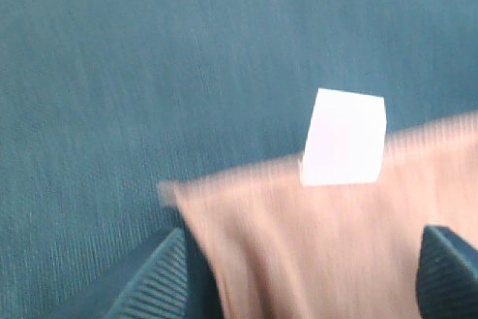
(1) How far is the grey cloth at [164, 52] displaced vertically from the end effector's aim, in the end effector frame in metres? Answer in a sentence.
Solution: Nudge it 0.030 m up.
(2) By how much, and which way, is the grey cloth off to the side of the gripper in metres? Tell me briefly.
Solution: Estimate: 0.061 m left.
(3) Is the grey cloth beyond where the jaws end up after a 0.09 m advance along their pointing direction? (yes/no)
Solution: Yes.
